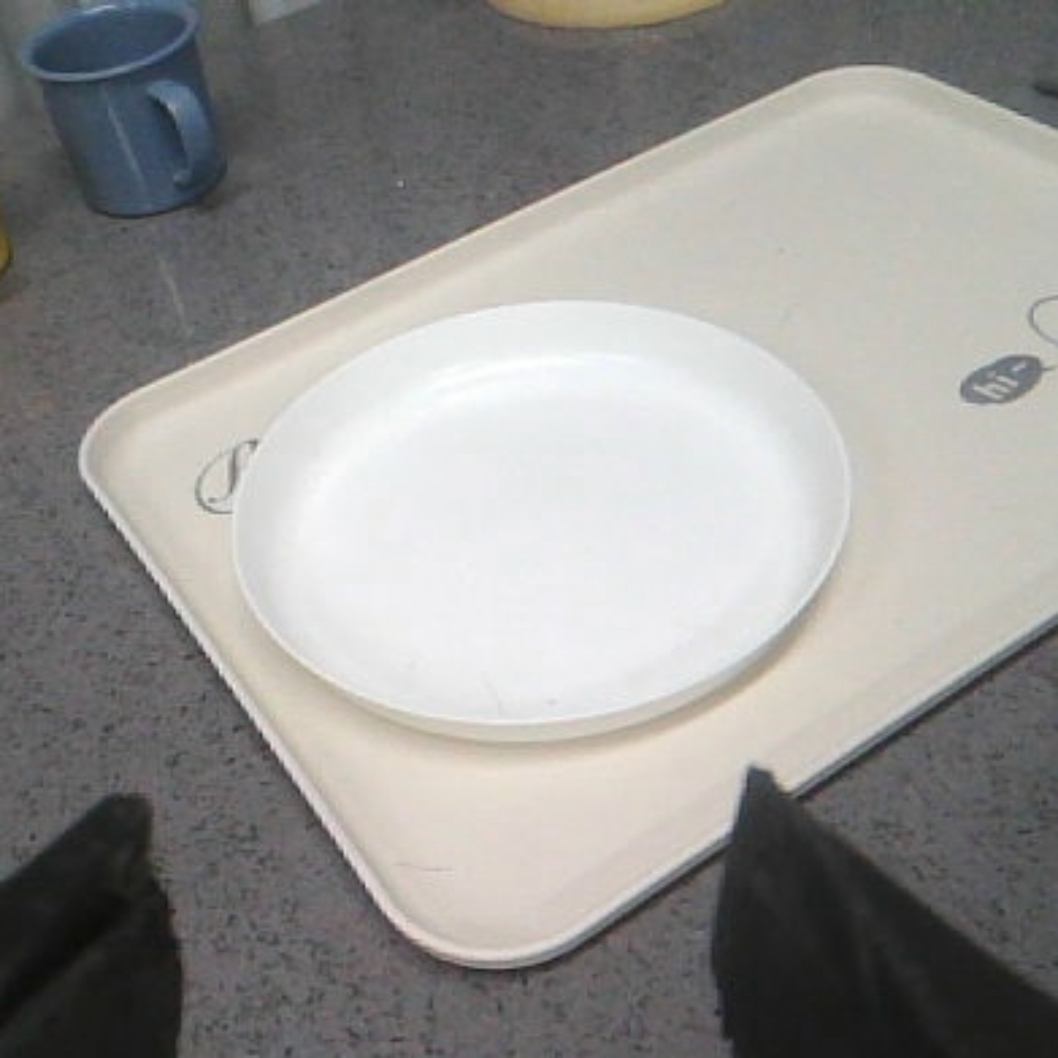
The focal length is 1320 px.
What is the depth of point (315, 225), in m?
0.56
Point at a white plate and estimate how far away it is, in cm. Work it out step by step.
Position in the image: (539, 518)
Edges: (234, 550), (851, 494)
Apparent size = √((851 − 234)² + (550 − 494)²) = 620 px
Actual size ≈ 17.9 cm
Distance = focal length × actual size / apparent size = 1320 × 17.9 / 620 = 38.1 cm
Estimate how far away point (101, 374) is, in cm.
50.3
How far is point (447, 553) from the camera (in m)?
0.40
